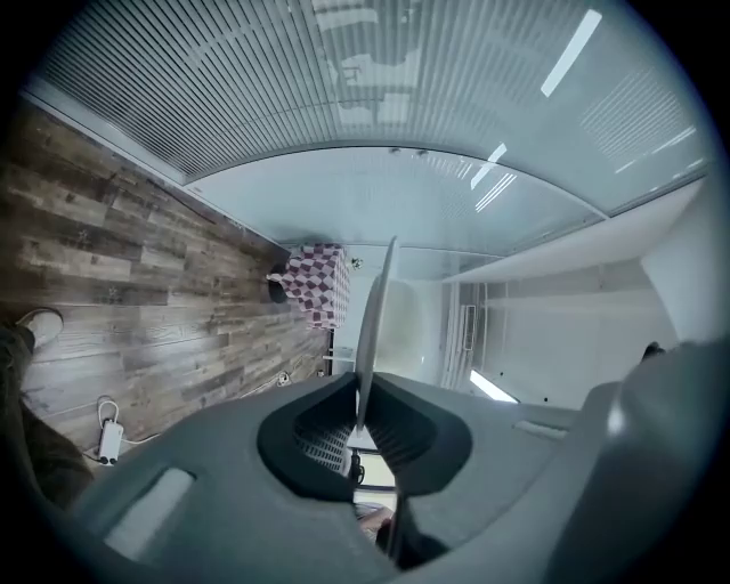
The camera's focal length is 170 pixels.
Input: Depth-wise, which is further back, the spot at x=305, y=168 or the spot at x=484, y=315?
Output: The spot at x=484, y=315.
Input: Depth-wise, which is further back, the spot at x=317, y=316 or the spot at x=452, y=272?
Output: The spot at x=452, y=272.
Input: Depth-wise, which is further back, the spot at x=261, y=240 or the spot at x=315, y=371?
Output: The spot at x=315, y=371.
